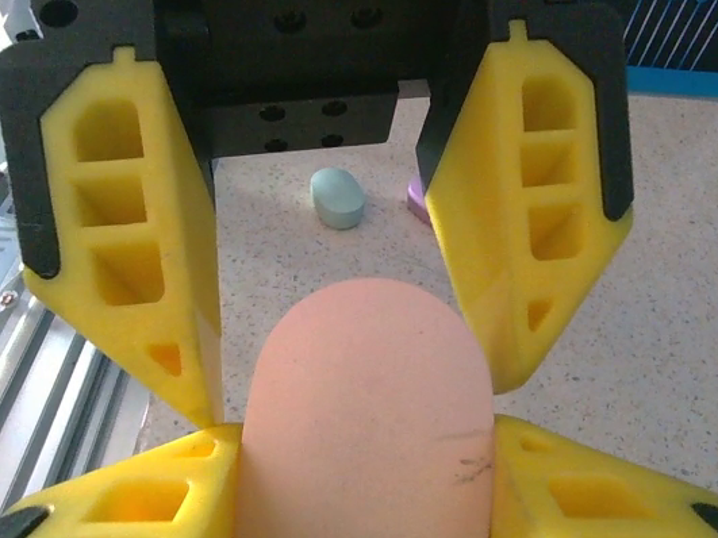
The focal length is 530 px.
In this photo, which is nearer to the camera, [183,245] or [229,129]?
[183,245]

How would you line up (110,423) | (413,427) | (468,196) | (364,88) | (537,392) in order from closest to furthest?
(413,427)
(468,196)
(364,88)
(110,423)
(537,392)

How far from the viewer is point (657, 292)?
0.44 metres

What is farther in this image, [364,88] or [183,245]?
[364,88]

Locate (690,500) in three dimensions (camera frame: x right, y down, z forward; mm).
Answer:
(40, 28, 64)

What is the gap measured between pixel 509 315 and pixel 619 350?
0.36m

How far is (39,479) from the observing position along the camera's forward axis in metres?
0.31

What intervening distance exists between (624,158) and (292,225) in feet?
1.25

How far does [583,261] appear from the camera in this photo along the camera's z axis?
0.09m

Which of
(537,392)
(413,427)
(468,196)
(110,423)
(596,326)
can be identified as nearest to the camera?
(413,427)

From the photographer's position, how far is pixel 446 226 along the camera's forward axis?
0.398 ft

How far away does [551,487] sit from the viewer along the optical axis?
7.0 cm

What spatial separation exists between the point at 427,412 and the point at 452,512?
15mm

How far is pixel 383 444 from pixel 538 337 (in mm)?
34

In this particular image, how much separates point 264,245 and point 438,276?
0.482 feet

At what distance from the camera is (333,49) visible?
0.12 meters

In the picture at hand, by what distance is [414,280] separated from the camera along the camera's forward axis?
0.43m

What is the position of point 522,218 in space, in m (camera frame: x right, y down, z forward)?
(0.029, -0.009, 0.093)

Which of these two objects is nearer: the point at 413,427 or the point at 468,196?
the point at 413,427

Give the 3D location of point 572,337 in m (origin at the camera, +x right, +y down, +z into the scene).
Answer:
(0.164, 0.052, 0.407)

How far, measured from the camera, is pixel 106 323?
0.279 ft

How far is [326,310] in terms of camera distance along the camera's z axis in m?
0.09

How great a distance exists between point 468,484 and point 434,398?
0.01 metres
